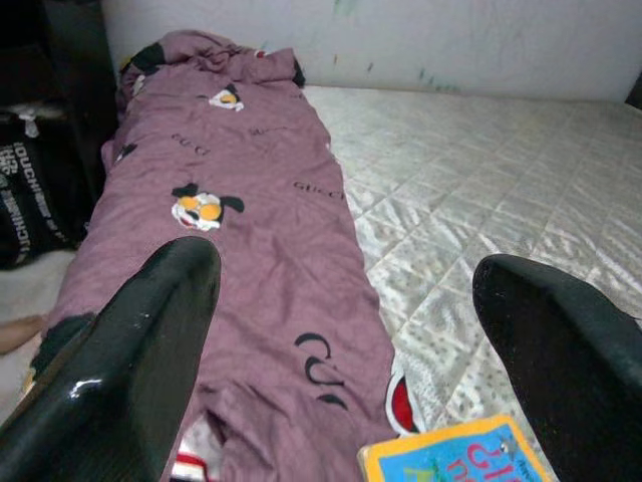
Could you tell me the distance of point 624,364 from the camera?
57 millimetres

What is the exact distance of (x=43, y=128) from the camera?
92.9 centimetres

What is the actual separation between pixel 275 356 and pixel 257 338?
3.4 cm

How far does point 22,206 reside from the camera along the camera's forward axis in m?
0.976

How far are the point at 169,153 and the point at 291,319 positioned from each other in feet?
1.577

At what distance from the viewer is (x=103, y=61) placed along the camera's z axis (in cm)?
109.3

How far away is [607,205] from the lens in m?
0.879

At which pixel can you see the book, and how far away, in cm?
(450, 458), 39.3 cm

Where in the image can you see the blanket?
[241,230]

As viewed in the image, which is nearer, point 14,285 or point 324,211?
point 324,211

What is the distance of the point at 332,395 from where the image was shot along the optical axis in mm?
415

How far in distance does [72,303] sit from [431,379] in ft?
1.472

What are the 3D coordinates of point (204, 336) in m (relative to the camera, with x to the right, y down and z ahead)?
(-0.028, 0.023, 0.096)

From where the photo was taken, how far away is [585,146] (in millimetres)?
1167

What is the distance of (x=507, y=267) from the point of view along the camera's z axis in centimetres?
8.9

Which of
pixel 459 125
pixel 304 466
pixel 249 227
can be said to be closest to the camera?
pixel 304 466

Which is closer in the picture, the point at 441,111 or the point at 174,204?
the point at 174,204

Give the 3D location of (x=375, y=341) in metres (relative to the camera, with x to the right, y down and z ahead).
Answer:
(0.060, 0.118, 0.468)

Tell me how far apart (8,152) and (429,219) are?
95.1 centimetres
